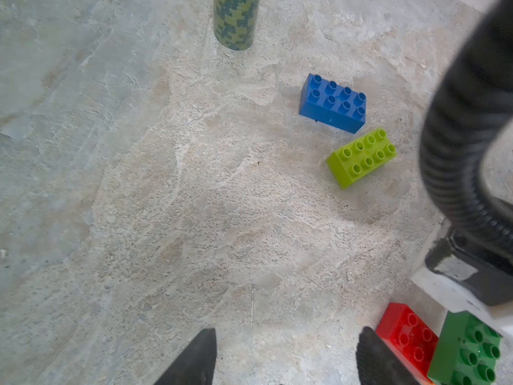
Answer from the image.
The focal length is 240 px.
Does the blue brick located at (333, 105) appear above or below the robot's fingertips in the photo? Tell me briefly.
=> The blue brick located at (333, 105) appears above the robot's fingertips in the photo.
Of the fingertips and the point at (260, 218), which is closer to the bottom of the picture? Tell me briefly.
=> The fingertips are closer to the bottom edge than the point at (260, 218).
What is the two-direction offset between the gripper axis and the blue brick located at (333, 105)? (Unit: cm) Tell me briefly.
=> You'd go 4.2 centimetres to the right and 6.3 centimetres up.
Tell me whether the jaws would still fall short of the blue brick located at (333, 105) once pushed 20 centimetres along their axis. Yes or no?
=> no
